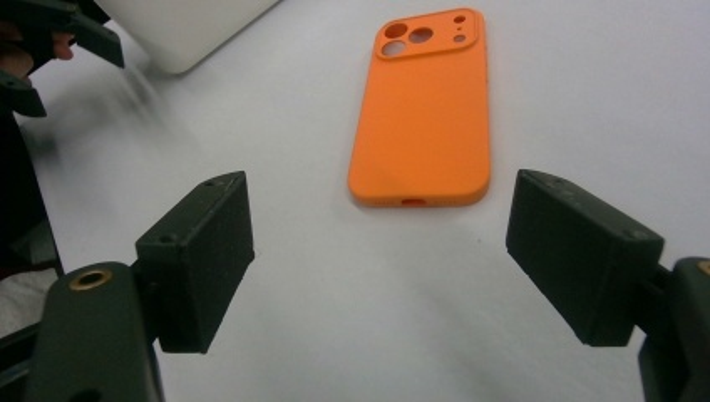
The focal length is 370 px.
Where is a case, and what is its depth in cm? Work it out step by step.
Position in the image: (422, 118)
Opposite edges: (362, 107), (488, 107)
Size in pixels = 488 − 362 = 126 px
Real size ≈ 7.3 cm
Distance from the camera = focal length × real size / size in pixels = 370 × 7.3 / 126 = 21.4 cm
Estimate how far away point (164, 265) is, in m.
0.069
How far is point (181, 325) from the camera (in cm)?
7.4
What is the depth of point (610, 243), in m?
0.070
